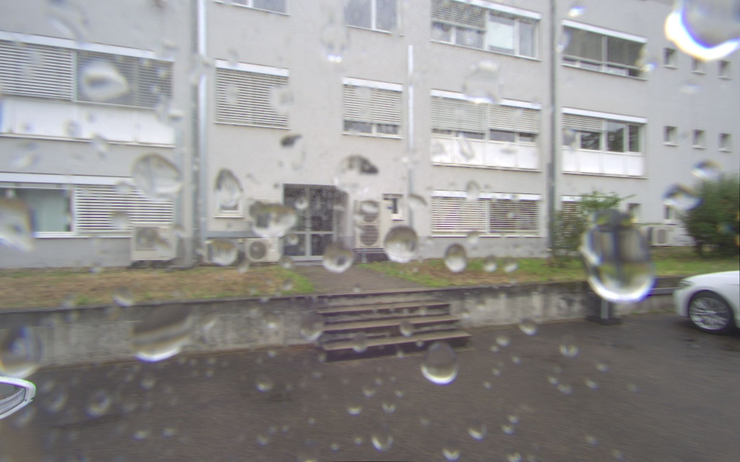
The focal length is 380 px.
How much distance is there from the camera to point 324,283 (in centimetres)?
649

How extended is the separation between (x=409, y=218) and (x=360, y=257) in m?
2.02

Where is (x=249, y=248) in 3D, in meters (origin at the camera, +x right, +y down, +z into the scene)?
(-3.11, 0.26, 9.74)

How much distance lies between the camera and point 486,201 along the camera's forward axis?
12.6 metres

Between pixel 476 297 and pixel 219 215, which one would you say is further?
pixel 219 215

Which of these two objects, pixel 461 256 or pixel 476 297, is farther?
pixel 461 256

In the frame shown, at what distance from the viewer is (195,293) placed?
5420mm

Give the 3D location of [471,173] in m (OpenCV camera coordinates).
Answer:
(3.28, -2.04, 12.36)

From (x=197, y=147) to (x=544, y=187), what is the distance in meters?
11.1

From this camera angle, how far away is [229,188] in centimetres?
1003

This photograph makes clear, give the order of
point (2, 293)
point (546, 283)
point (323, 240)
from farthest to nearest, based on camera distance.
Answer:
point (323, 240) > point (546, 283) > point (2, 293)

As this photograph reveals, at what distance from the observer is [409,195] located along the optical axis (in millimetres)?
11639

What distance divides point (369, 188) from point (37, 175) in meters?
8.09

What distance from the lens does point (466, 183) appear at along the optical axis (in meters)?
12.3

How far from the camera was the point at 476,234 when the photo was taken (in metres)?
12.6

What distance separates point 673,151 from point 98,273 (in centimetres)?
1985

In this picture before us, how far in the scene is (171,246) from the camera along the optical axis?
9.22 meters

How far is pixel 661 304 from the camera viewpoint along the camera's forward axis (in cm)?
736

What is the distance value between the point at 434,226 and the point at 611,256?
610 cm

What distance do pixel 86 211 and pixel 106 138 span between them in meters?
1.78

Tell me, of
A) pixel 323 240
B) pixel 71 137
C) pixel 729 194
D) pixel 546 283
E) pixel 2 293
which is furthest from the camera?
pixel 323 240

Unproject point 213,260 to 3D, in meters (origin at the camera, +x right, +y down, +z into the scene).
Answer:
(-3.94, 0.54, 9.50)

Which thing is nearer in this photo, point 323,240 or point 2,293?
point 2,293
